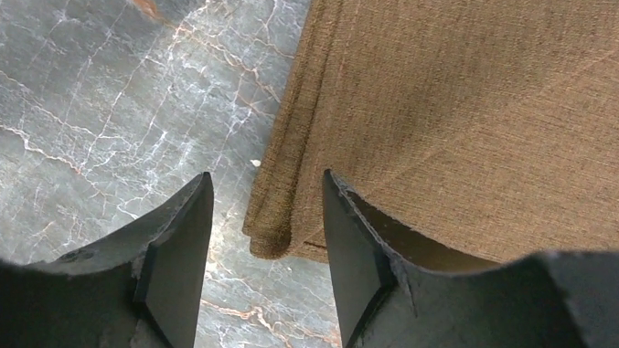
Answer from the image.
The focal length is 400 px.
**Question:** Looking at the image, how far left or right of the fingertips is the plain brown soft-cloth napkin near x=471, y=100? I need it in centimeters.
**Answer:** 9.1 centimeters right

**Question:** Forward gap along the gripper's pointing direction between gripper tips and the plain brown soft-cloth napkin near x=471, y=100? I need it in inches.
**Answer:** 1.7 inches

